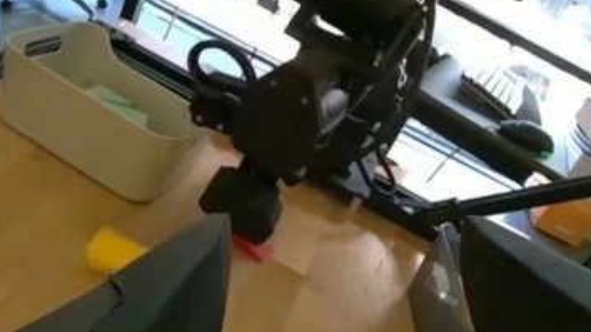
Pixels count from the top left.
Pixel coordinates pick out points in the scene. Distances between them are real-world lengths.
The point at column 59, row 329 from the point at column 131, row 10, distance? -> 253.1cm
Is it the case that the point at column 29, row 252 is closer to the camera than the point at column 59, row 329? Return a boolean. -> false
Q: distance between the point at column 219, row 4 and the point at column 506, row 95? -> 246.2cm
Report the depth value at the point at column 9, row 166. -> 48.1cm
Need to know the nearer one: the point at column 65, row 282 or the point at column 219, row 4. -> the point at column 65, row 282
